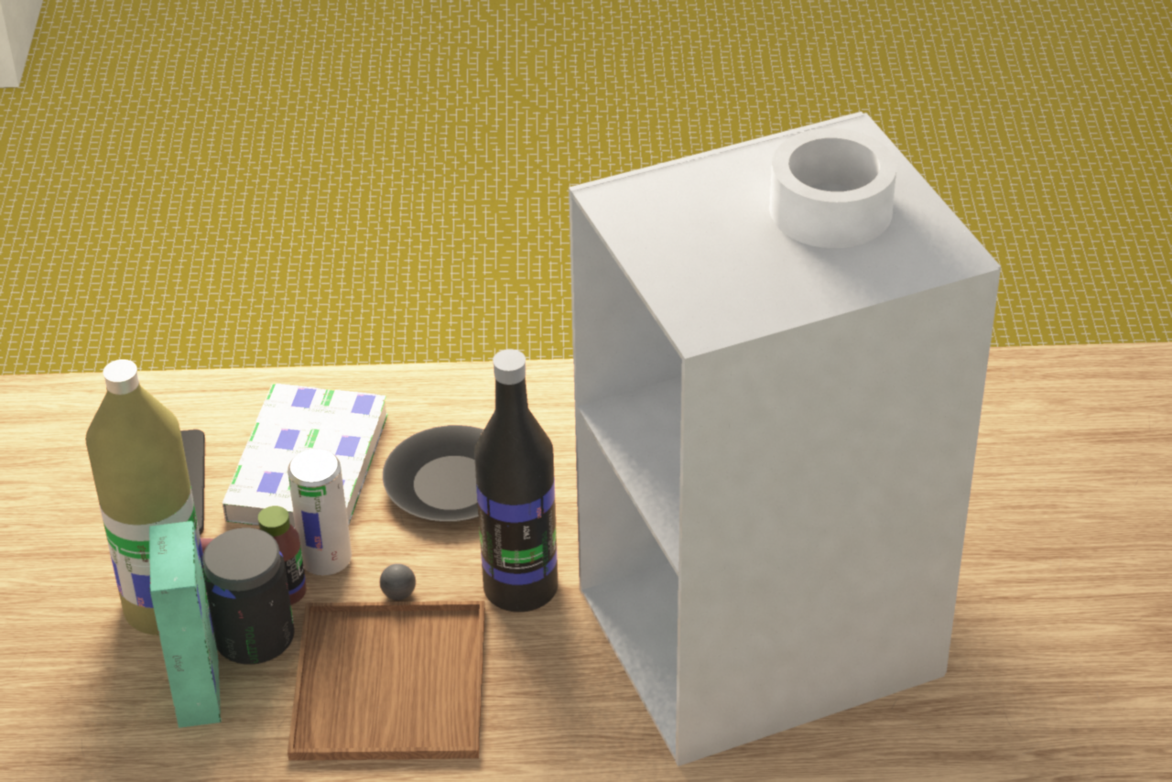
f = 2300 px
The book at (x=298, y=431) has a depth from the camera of 245 centimetres.
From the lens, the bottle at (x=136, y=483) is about 213 centimetres away.
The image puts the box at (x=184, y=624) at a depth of 209 centimetres.
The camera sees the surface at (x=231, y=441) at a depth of 248 centimetres.
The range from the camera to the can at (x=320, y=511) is 226 centimetres.
